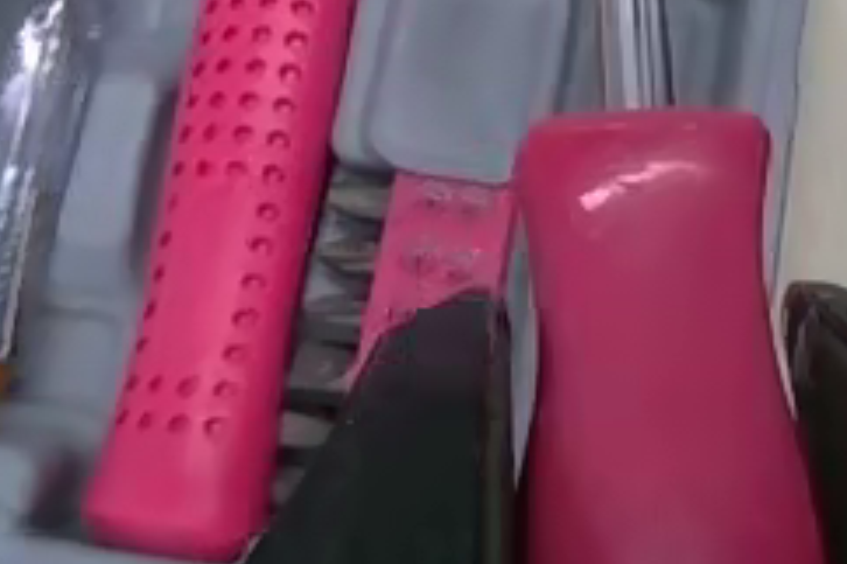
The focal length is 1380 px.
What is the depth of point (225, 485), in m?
0.16
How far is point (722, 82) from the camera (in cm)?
18.8
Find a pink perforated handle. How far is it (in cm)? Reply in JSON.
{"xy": [183, 478], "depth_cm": 16.4}
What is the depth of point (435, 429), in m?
0.07
